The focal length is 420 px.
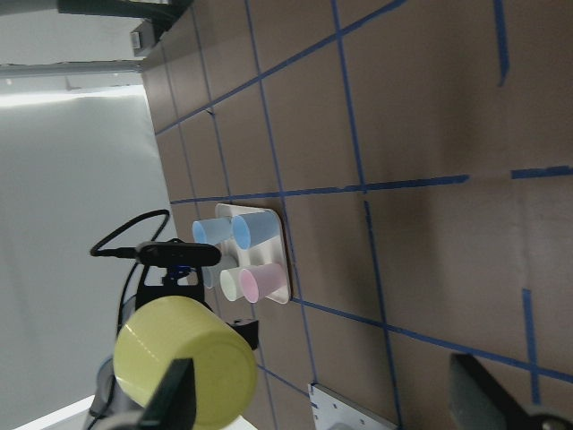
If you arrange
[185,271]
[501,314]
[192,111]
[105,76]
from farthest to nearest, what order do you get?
[105,76]
[192,111]
[501,314]
[185,271]

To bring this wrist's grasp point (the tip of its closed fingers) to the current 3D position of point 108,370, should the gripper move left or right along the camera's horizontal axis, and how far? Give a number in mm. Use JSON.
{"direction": "left", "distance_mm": 243}

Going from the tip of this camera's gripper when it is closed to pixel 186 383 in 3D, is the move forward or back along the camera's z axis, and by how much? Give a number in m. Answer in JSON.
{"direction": "back", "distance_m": 0.025}

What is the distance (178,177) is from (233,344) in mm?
1086

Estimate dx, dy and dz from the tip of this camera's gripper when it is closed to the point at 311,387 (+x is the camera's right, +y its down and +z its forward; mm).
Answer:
(39, 329, 774)

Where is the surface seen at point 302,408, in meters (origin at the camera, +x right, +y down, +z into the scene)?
(0.034, 0.471, 1.012)

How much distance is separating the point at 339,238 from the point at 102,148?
163.5cm

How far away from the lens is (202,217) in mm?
1243

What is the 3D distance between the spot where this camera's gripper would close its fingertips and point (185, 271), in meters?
0.282

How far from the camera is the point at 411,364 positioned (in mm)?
671

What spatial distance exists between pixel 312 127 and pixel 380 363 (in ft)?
1.418

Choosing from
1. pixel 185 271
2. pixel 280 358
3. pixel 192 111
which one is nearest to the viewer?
pixel 185 271

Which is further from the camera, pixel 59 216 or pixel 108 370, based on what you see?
pixel 59 216

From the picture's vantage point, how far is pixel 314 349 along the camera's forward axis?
901mm

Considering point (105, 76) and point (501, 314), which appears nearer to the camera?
point (501, 314)

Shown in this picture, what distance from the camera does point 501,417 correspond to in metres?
0.109

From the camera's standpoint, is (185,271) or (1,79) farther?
(1,79)

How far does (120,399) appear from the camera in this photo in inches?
19.84

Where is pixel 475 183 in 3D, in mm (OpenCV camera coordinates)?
(229, -39, 509)

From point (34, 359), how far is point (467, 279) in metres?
1.958

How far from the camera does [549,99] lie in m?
0.422

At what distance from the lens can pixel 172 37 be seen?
1.127 meters

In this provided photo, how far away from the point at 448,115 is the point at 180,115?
0.873 m

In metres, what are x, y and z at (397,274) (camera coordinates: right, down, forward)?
(0.170, 0.093, 0.651)

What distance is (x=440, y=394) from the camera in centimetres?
63.6

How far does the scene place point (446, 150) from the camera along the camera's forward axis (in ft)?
1.745

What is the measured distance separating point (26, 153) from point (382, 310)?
1781 millimetres
